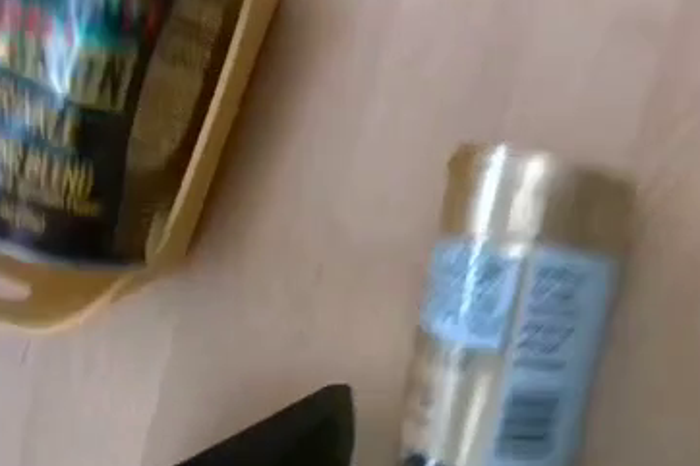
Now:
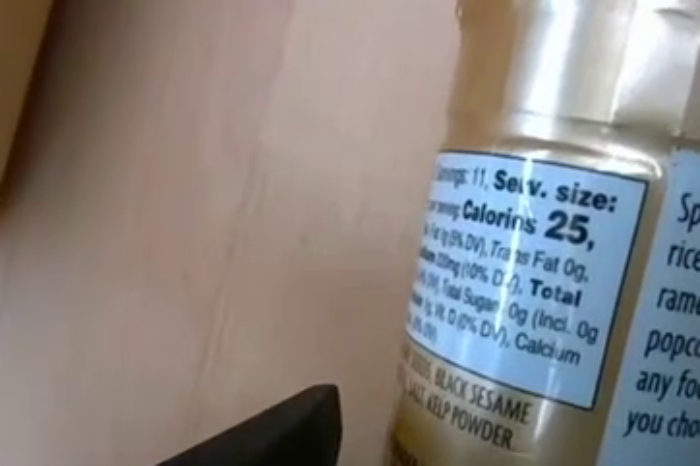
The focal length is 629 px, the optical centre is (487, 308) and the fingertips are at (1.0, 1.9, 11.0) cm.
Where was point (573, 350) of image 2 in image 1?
[490, 332]
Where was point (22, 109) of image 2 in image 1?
[210, 192]
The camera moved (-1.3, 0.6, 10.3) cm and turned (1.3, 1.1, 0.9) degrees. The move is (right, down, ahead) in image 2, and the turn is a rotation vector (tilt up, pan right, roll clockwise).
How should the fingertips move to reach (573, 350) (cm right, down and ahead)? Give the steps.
Match in image 1: (490, 332)
Lens distortion: small
With the camera's turn undone = (490, 332) rotated by (-1.3, -1.1, -0.9) degrees = (478, 346)
Disparity in x = 478 - 573 = -95 px
Pixels from centre = 478 - 487 = -9 px
Depth = (focal length · move right - pixels from centre · move ahead) / disparity = (629 · (-1.3) - (-9) · 10.3) / (-95) = (-817.7 - (-92.7)) / (-95) = -725 / (-95) = 7.6 cm
Right of the camera = (x - centre x) · depth / focal length = (573 - 487) · 7.6 / 629 = 1.0 cm
Down from the camera = (y - centre y) · depth / focal length = (350 - 308) · 7.6 / 629 = 0.5 cm
Offset = (right, down, depth) - fingertips = (1.0, 0.5, 7.6) - (1.0, 1.9, 11.0) = (0.0, -1.4, -3.4) cm
If I closed now, would that point be between the fingertips? no
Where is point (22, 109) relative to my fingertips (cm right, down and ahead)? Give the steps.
Match in image 1: (210, 192)
Lens distortion: small
With the camera's turn undone = (210, 192) rotated by (-1.3, -1.1, -0.9) degrees = (195, 210)
Disparity in x = 195 - 22 = 173 px
Pixels from centre = 195 - 487 = -292 px
Depth = (focal length · move right - pixels from centre · move ahead) / disparity = (629 · (-1.3) - (-292) · 10.3) / 173 = (-817.7 - (-3007.6)) / 173 = 2189.9 / 173 = 12.7 cm
Right of the camera = (x - centre x) · depth / focal length = (22 - 487) · 12.7 / 629 = -9.4 cm
Down from the camera = (y - centre y) · depth / focal length = (109 - 308) · 12.7 / 629 = -4.0 cm
Offset = (right, down, depth) - fingertips = (-9.4, -4.0, 12.7) - (1.0, 1.9, 11.0) = (-10.4, -5.9, 1.7) cm
If I closed now, would that point be between the fingertips? no
